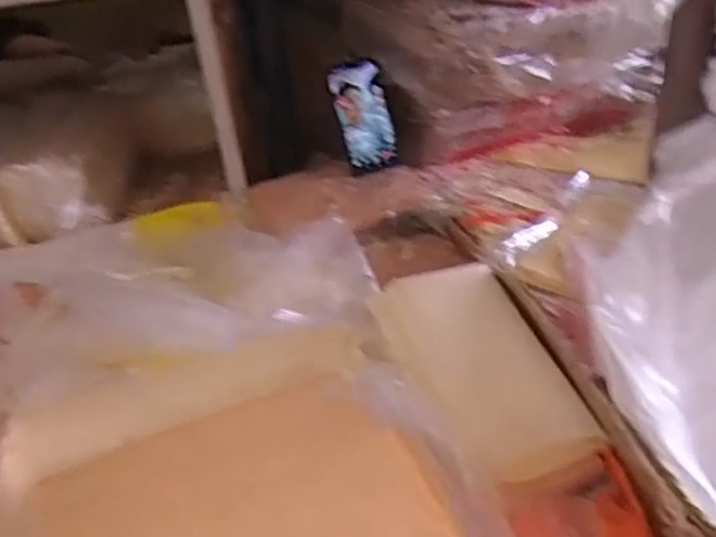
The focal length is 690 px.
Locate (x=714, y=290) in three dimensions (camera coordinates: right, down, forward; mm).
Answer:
(217, 13, 419)

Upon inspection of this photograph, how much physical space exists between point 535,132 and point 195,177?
55.8 cm

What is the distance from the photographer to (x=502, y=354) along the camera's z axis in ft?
2.10

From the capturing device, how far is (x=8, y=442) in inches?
25.55

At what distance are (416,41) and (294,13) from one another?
0.48 m

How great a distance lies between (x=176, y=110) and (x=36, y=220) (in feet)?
1.11

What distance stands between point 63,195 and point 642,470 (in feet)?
2.73

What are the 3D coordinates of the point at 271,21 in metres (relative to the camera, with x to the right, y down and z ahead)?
(-0.169, -0.486, 1.359)

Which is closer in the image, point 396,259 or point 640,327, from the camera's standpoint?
point 640,327

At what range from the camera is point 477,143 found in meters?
0.97

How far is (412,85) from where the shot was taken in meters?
0.94

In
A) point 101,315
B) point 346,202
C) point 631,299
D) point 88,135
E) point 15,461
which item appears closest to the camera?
point 631,299

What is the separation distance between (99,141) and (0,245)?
0.22 metres

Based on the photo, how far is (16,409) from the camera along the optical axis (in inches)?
27.10

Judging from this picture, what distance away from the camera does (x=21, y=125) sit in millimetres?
1002

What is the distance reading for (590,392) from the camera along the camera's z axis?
1.851 ft

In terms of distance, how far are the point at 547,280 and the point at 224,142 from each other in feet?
1.60

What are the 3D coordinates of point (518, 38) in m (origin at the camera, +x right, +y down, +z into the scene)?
(0.203, -0.292, 0.876)

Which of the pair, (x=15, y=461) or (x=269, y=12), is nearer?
(x=15, y=461)

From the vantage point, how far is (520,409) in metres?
0.59

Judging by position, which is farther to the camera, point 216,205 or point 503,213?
point 216,205

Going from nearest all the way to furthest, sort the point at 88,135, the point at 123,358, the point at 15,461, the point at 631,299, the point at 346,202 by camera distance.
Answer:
the point at 631,299 → the point at 15,461 → the point at 123,358 → the point at 346,202 → the point at 88,135

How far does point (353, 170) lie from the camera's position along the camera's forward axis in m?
0.98
